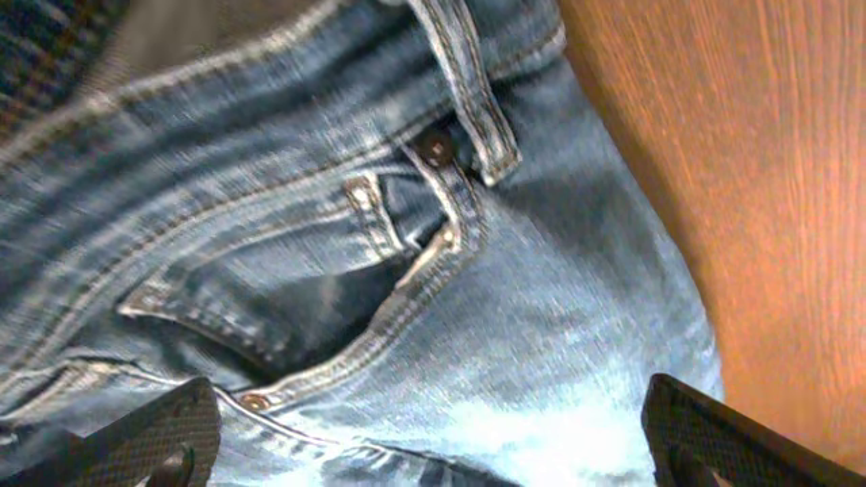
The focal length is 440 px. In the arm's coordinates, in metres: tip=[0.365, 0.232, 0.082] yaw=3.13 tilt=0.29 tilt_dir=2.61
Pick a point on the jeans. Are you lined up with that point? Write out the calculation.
Jeans: pixel (332, 222)
Where the gripper would land: (388, 257)
Gap right in the image ≈ -0.016 m
Gap up in the image ≈ 0.015 m
Image right, in the arm's axes = (cos(yaw), sin(yaw)) = (cos(3.13), sin(3.13)) = (-1.000, 0.012)
Image up, in the arm's axes = (-sin(yaw), cos(yaw)) = (-0.012, -1.000)
Move = gap right × image right + gap up × image up = -0.016 × (-1.000, 0.012) + 0.015 × (-0.012, -1.000) = (0.016, -0.015) m
New position = tip + move = (0.365, 0.232) + (0.016, -0.015) = (0.381, 0.217) m
Distance to move = √(0.016² + (-0.015)²) = 0.022 m
Lined up (within 0.02 m)? 0.022 ≥ 0.02, so no
